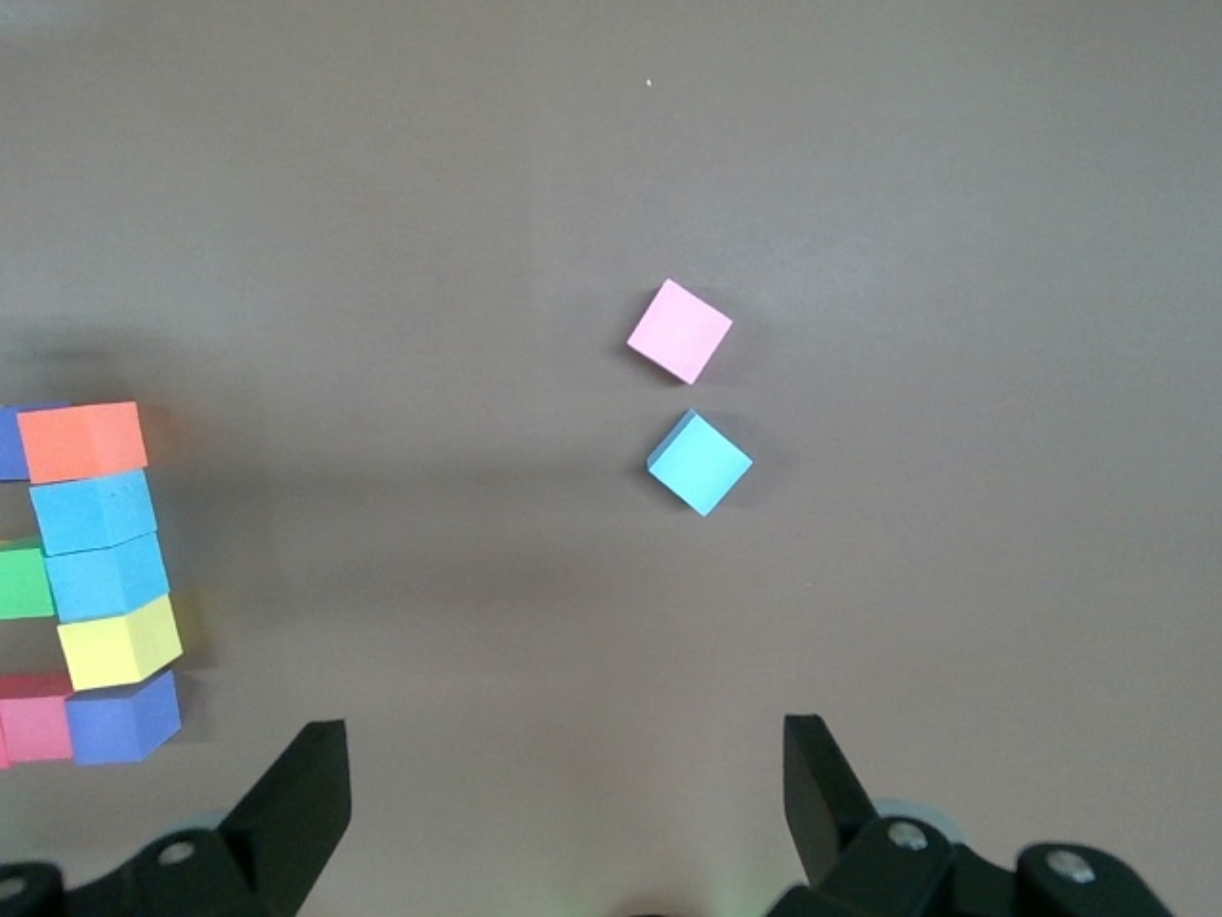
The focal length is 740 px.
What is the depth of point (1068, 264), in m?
0.614
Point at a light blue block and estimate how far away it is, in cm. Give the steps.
Pixel: (107, 581)
Edges: (101, 548), (116, 614)
Apparent size = sqrt((116 - 101)^2 + (614 - 548)^2) = 68 px
Actual size ≈ 5.7 cm
Distance from the camera = focal length * actual size / apparent size = 740 * 5.7 / 68 = 62.0 cm
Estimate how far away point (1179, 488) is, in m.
0.638
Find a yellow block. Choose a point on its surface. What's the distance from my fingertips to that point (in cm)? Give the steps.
Where the fingertips would meet: pixel (567, 730), depth ≈ 16.4 cm
Yellow block: pixel (107, 650), depth ≈ 62.7 cm
Forward = object depth - fingertip depth = 62.7 - 16.4 = 46.3 cm
Right of the fingertips ≈ -42.4 cm
Down from the fingertips ≈ 10.2 cm
Total distance = sqrt(forward^2 + right^2 + down^2) = sqrt(46.3^2 + (-42.4)^2 + 10.2^2) = 63.6 cm
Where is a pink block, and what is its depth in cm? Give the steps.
Pixel: (680, 329)
Edges: (646, 310), (712, 352)
Apparent size = sqrt((712 - 646)^2 + (352 - 310)^2) = 78 px
Actual size ≈ 6.2 cm
Distance from the camera = focal length * actual size / apparent size = 740 * 6.2 / 78 = 58.8 cm
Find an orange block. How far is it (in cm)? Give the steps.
Pixel: (86, 440)
Edges: (78, 407), (87, 476)
Apparent size = sqrt((87 - 78)^2 + (476 - 407)^2) = 70 px
Actual size ≈ 5.6 cm
Distance from the camera = focal length * actual size / apparent size = 740 * 5.6 / 70 = 59.2 cm
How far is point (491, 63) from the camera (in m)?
0.606
